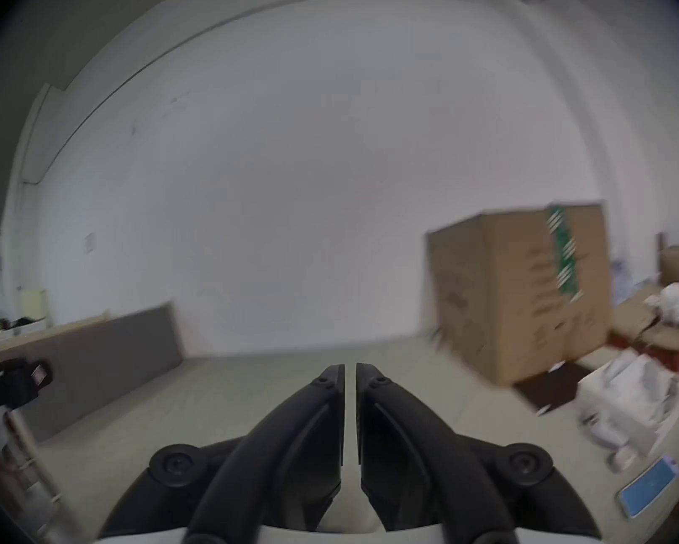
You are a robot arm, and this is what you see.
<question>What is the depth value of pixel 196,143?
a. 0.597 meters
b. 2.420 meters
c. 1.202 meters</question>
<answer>c. 1.202 meters</answer>
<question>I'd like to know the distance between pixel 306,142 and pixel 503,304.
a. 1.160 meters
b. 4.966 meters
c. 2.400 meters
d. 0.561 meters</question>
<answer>a. 1.160 meters</answer>
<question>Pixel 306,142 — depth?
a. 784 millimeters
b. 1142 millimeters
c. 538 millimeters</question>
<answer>b. 1142 millimeters</answer>
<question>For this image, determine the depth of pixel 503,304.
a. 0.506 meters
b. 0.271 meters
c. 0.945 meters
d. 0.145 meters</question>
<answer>a. 0.506 meters</answer>
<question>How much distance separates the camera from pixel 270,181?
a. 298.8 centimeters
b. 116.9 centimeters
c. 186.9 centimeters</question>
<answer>b. 116.9 centimeters</answer>
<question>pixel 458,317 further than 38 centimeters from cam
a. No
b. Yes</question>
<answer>b. Yes</answer>
